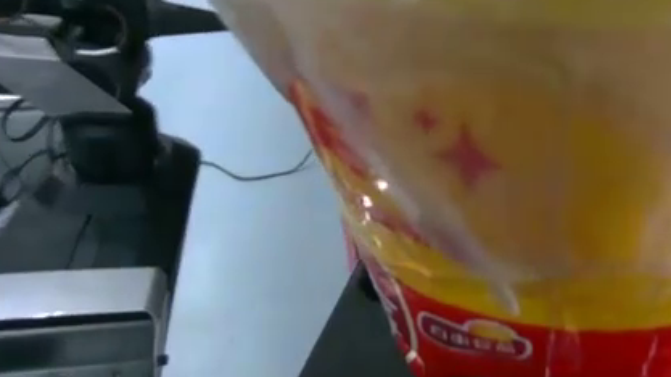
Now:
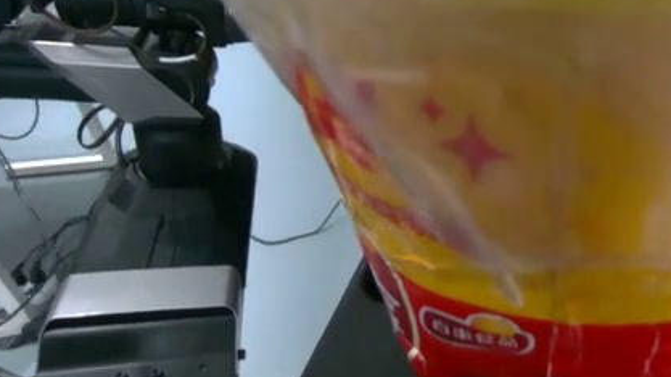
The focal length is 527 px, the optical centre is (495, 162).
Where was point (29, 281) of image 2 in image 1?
out of view
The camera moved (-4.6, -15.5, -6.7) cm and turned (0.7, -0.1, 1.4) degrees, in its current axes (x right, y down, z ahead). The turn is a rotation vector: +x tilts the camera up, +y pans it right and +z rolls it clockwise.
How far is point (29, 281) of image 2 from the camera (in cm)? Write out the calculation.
Match in image 1: out of view, so can't triangulate
Depth by eye ≈ 146.4 cm
